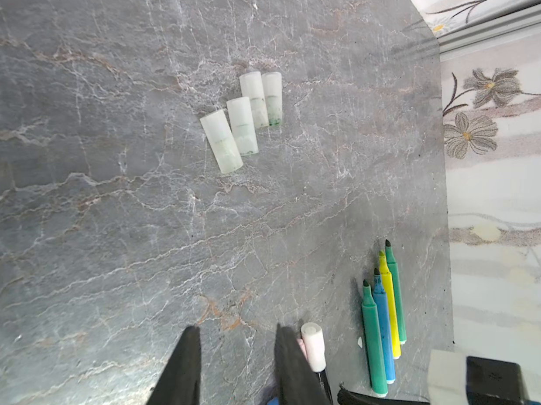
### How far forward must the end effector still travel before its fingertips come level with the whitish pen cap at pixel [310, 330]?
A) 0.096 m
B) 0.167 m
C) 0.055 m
A) 0.096 m

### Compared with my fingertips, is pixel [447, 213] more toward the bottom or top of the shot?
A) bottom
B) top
B) top

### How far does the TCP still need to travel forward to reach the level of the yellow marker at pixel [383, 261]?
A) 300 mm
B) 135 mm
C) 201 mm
C) 201 mm

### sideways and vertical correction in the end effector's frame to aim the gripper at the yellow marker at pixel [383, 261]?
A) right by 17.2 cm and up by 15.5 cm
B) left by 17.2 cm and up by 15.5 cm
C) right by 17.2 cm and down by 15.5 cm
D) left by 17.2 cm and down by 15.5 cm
C) right by 17.2 cm and down by 15.5 cm

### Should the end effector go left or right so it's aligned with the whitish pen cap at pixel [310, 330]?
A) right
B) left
A) right

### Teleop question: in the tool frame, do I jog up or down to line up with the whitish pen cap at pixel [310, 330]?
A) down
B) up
A) down

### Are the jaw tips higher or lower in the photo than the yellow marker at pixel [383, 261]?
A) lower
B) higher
A) lower

